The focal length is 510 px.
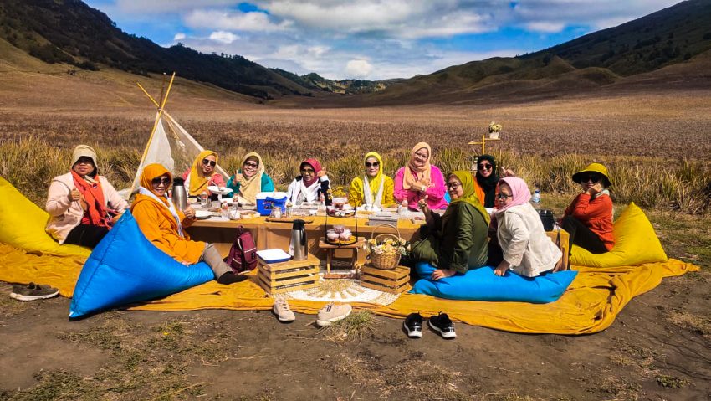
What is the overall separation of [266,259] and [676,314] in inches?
165

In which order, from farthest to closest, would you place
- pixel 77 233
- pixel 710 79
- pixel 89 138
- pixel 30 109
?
1. pixel 710 79
2. pixel 30 109
3. pixel 89 138
4. pixel 77 233

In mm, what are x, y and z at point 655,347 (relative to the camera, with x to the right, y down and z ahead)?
(2584, 1262, 4375)

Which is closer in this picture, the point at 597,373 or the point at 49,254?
the point at 597,373

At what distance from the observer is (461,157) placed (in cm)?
1376

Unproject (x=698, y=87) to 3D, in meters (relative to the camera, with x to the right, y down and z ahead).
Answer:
(46.33, -15.24, 68.50)

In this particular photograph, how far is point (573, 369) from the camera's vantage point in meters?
3.99

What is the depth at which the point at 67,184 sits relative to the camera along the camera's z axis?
609 cm

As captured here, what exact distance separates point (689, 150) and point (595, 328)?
21.2 meters

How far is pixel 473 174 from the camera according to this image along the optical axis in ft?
25.7

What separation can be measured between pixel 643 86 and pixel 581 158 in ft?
252

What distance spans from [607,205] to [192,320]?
5.04m

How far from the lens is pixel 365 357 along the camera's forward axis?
414 centimetres

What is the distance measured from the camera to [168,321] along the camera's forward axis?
474cm

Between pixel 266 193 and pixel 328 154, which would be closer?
pixel 266 193

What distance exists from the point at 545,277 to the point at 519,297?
0.36 m

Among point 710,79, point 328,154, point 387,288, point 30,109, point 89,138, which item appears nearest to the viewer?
point 387,288

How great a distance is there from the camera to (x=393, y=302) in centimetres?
514

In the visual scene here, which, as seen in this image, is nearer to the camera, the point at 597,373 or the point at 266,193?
the point at 597,373

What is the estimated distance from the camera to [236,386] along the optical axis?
366 cm

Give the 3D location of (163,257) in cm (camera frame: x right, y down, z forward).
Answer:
(-195, 58, 516)

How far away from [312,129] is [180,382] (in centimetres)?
3202

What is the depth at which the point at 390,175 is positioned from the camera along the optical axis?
12.8m
